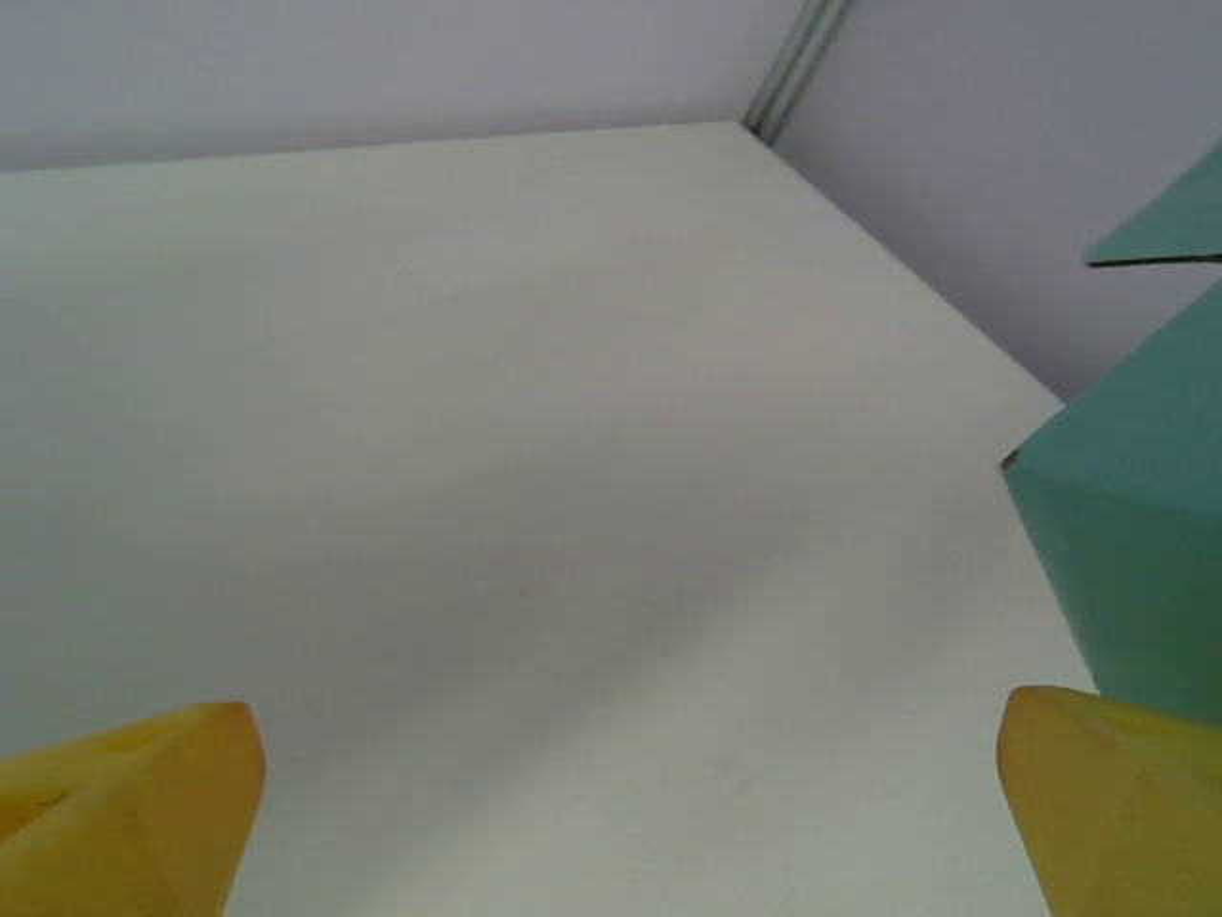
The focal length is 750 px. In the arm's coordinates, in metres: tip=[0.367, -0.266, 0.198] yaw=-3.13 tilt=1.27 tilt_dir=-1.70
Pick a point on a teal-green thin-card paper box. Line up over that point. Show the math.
Teal-green thin-card paper box: pixel (1114, 486)
Where the gripper would land: below the picture
Offset right in the picture ≈ 0.048 m
Offset up in the picture ≈ 0.023 m
Picture right, in the arm's axes = (cos(yaw), sin(yaw)) = (cos(-3.13), sin(-3.13)) = (-1.000, -0.012)
Picture up, in the arm's axes = (-sin(yaw), cos(yaw)) = (0.012, -1.000)
Move = offset right × picture right + offset up × picture up = 0.048 × (-1.000, -0.012) + 0.023 × (0.012, -1.000) = (-0.048, -0.024) m
Goal = tip + move = (0.367, -0.266) + (-0.048, -0.024) = (0.319, -0.290) m
Distance to move = √((-0.048)² + (-0.024)²) = 0.054 m
Lined up already (within 0.02 m)? 0.054 ≥ 0.02, so no
